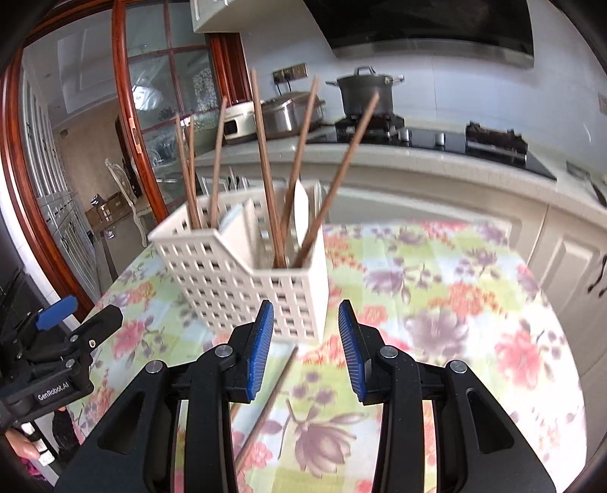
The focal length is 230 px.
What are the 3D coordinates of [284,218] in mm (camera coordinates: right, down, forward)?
(-18, -29, 207)

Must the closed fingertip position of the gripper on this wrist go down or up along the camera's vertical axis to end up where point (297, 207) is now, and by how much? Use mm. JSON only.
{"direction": "up", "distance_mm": 74}

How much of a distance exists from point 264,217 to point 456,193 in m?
0.47

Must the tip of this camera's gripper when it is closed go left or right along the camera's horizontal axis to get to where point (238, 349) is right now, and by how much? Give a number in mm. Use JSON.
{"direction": "left", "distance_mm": 26}

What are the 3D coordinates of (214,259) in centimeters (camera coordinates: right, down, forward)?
(-7.3, 0.7, 18.2)

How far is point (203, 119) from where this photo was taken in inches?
50.31

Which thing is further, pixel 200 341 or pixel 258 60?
pixel 258 60

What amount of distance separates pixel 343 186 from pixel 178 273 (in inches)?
22.48

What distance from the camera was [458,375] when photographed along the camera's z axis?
0.06 metres

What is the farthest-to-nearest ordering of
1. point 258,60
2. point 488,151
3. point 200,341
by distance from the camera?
point 258,60 > point 488,151 > point 200,341

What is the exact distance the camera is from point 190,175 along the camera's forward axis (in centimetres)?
23.4

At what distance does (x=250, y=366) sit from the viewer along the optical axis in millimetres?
72

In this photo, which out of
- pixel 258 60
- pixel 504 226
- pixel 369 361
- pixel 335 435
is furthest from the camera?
pixel 258 60

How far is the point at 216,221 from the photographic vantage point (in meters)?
0.24

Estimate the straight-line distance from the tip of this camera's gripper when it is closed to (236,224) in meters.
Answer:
0.12

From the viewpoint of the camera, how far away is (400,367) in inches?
2.59

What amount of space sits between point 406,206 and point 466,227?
0.731ft

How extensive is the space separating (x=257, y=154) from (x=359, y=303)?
2.255 ft

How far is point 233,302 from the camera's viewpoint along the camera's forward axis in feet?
0.70

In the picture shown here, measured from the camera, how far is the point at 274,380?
0.21 m

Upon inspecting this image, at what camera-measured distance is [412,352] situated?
0.21 metres

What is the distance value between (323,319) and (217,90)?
165.7 cm

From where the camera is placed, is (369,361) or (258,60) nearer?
(369,361)

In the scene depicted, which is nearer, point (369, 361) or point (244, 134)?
point (369, 361)

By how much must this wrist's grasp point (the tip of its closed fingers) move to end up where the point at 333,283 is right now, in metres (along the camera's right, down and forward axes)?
(0.037, 0.008, 0.183)

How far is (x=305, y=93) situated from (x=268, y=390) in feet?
3.71

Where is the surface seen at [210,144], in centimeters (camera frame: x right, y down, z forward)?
(-64.3, -72.4, 138.9)
